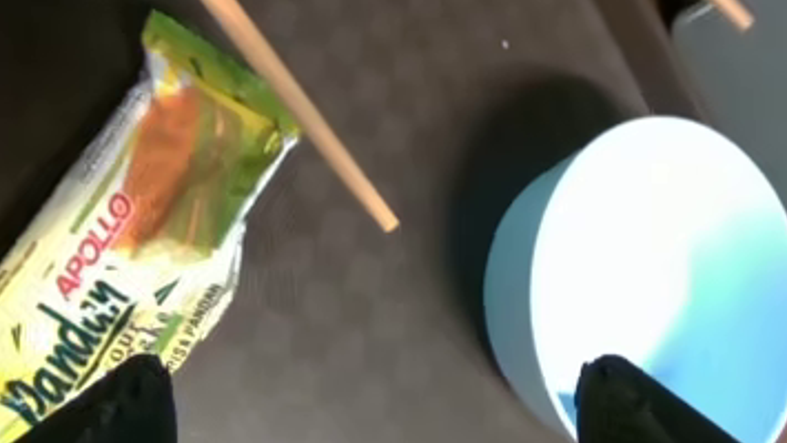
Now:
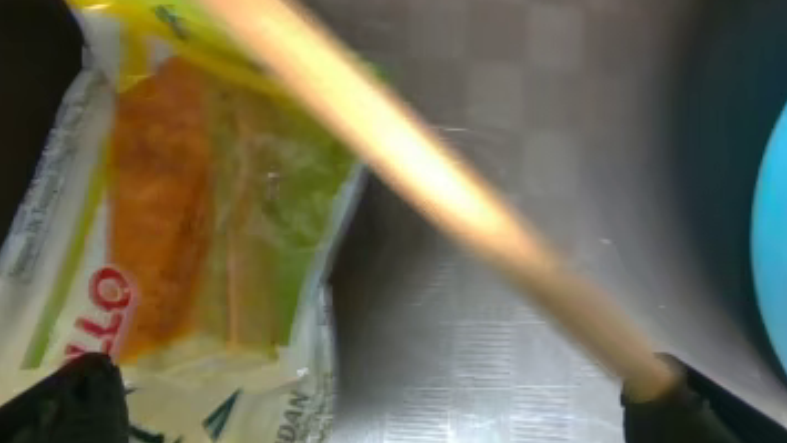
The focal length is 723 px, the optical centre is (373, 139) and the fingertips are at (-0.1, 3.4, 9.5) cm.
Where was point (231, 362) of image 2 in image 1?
[181, 258]
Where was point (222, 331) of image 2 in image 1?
[181, 237]
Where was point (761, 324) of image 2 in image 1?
[485, 330]
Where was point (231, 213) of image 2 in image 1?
[201, 175]
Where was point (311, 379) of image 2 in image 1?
[225, 276]
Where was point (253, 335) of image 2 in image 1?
[200, 241]
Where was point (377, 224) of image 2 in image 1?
[278, 202]
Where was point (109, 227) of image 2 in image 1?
[128, 170]
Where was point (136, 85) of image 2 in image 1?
[166, 95]
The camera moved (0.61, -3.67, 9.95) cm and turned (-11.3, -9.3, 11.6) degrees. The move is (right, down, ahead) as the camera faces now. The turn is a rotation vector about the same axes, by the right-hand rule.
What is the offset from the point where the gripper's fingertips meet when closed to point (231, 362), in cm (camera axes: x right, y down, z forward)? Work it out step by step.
In image 1: (181, 258)
Lens distortion: small
Corrected for the turn = (181, 258) rotated by (11.3, 9.3, -11.6) degrees = (316, 137)
Parallax in y = 137 − 362 = -225 px
Pixels from centre = 137 − 139 = -2 px
Depth = (focal length × move down − pixels from centre × move ahead) / parallax = (723 × (-3.67) − (-2) × 9.95) / (-225) = (-2653.41 − (-19.9)) / (-225) = -2633.51 / (-225) = 11.7 cm
Right of the camera = (x − centre x) × depth / focal length = (231 − 373) × 11.7 / 723 = -2.3 cm
Down from the camera = (y − centre y) × depth / focal length = (362 − 139) × 11.7 / 723 = 3.6 cm
From the fingertips = (right, down, depth) − fingertips = (-2.3, 3.6, 11.7) − (-0.1, 3.4, 9.5) = (-2.2, 0.2, 2.2) cm
Between the fingers? no
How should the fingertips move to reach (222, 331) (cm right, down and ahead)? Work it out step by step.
In image 1: (181, 237)
Lens distortion: small
Corrected for the turn = (181, 237) rotated by (11.3, 9.3, -11.6) degrees = (312, 117)
Parallax in y = 117 − 331 = -214 px
Pixels from centre = 117 − 139 = -22 px
Depth = (focal length × move down − pixels from centre × move ahead) / parallax = (723 × (-3.67) − (-22) × 9.95) / (-214) = (-2653.41 − (-218.9)) / (-214) = -2434.51 / (-214) = 11.4 cm
Right of the camera = (x − centre x) × depth / focal length = (222 − 373) × 11.4 / 723 = -2.4 cm
Down from the camera = (y − centre y) × depth / focal length = (331 − 139) × 11.4 / 723 = 3.0 cm
From the fingertips = (right, down, depth) − fingertips = (-2.4, 3.0, 11.4) − (-0.1, 3.4, 9.5) = (-2.3, -0.4, 1.9) cm
Between the fingers? no
